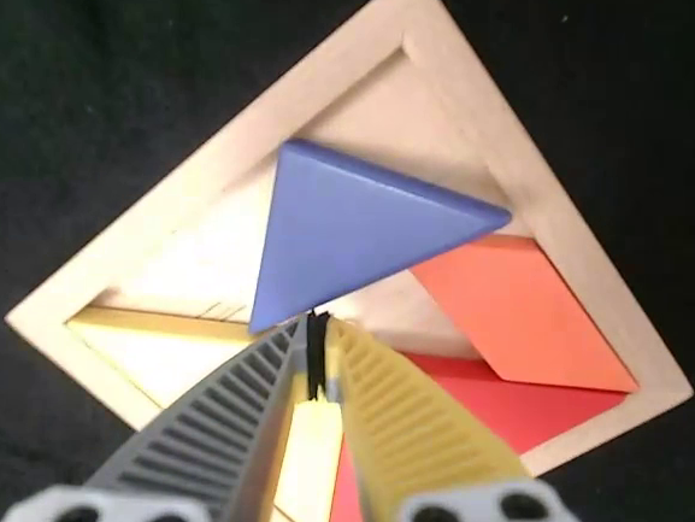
(1) At what distance from the camera does the purple-blue triangle at (355, 232) appear? No need to be exact.
Solution: 112 mm
(2) Where along the depth axis is the tray at (536, 194), counting from the camera? No need to be exact.
Solution: 115 mm
(3) Range to the surface at (7, 506)? No need to be exact.
Solution: 167 mm
